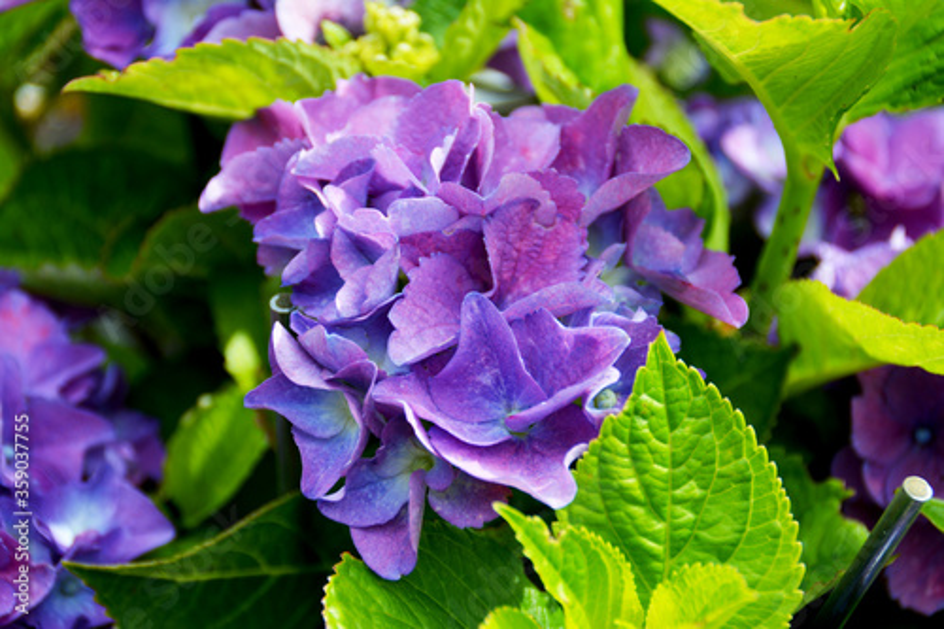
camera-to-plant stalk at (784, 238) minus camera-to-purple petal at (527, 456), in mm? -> 96mm
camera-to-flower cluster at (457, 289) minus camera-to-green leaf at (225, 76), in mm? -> -59mm
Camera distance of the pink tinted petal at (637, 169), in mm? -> 399mm
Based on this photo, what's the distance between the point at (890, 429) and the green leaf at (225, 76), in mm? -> 226mm
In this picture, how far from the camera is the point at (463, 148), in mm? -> 392mm
